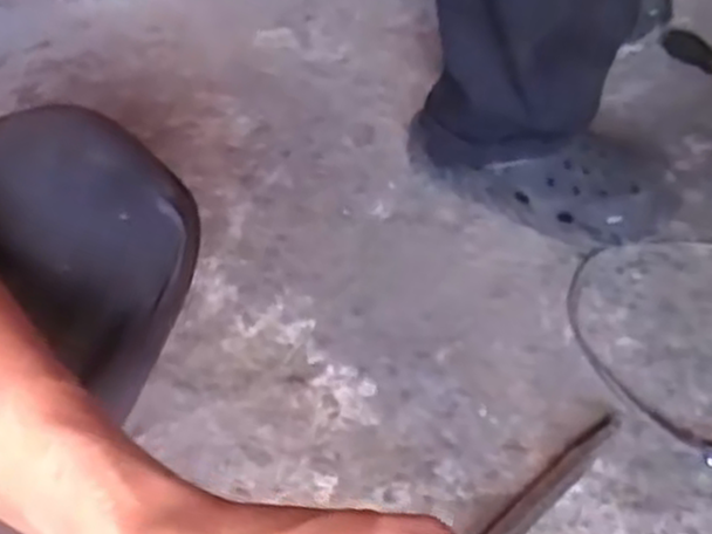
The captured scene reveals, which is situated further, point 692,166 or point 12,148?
point 692,166

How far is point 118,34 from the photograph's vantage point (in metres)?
1.170

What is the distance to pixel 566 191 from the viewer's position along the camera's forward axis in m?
0.808

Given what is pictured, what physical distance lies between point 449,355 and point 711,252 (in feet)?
0.861

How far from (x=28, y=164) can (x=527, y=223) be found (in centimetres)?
53.5

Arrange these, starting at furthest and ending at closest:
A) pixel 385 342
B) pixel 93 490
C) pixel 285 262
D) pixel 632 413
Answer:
pixel 285 262
pixel 385 342
pixel 632 413
pixel 93 490

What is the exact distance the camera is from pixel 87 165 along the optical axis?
37.6cm

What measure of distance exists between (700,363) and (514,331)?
14.7cm

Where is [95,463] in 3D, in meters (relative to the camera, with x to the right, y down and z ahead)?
(-0.077, 0.058, 0.262)

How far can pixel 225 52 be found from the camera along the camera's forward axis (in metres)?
1.125

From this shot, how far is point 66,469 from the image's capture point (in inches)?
10.33

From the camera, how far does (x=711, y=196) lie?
84.8cm

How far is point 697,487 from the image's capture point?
0.627 meters

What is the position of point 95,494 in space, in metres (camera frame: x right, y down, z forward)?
(-0.075, 0.066, 0.256)

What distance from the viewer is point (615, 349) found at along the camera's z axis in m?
0.726

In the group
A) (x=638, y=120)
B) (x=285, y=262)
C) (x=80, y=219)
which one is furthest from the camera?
(x=638, y=120)

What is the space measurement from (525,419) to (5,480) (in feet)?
1.563

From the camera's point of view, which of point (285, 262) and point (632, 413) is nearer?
point (632, 413)

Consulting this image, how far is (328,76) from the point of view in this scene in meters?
1.055

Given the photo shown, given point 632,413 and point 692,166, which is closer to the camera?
point 632,413

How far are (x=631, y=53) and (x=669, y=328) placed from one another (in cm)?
44.7

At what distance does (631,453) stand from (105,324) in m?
0.424

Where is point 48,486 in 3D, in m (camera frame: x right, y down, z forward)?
(-0.093, 0.066, 0.266)
